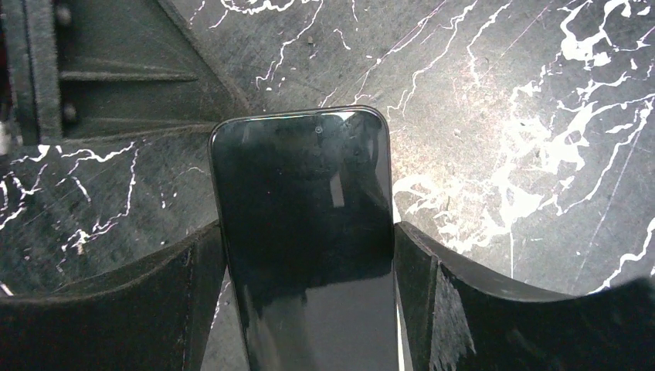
Find the distance between point (617, 216) and the camera. Answer in a sentence. Answer: Point (617, 216) is at a depth of 7 inches.
Tell me if point (269, 205) is beyond 7 inches from the camera. Answer: no
Say the depth of point (174, 166). Answer in a sentence. Answer: From the viewpoint of this photo, point (174, 166) is 7 inches away.
Estimate the distance from the camera to point (329, 245). Answer in a sentence. Answer: The range from the camera to point (329, 245) is 6 inches.
Is point (341, 257) in front of point (408, 46), as seen from the camera? Answer: yes
In the actual world, point (558, 349) is how far from point (341, 257)? Answer in a sentence. Answer: In the real scene, point (558, 349) and point (341, 257) are separated by 4 inches, point to point.
